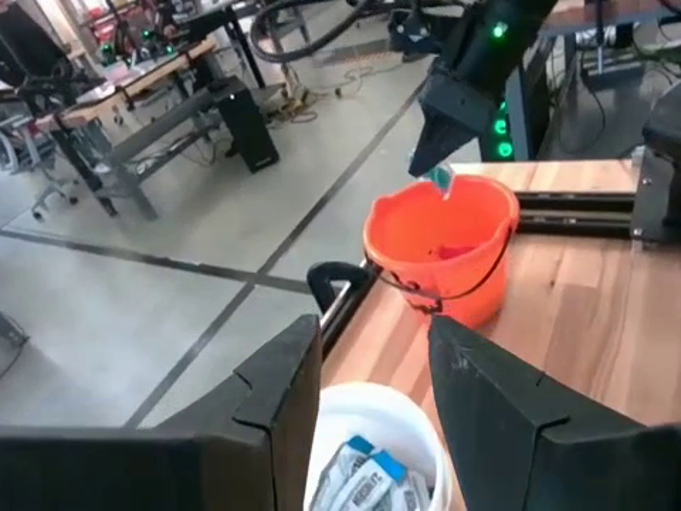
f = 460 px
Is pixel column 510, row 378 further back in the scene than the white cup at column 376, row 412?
no
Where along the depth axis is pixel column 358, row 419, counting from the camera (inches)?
Approximately 15.9 inches.
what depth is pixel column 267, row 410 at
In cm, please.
About 6.2 centimetres from the camera.
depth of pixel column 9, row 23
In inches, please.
126.8 inches from the camera.
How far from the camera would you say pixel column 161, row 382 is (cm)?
The depth is 199.1 centimetres.
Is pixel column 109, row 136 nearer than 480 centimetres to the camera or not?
yes
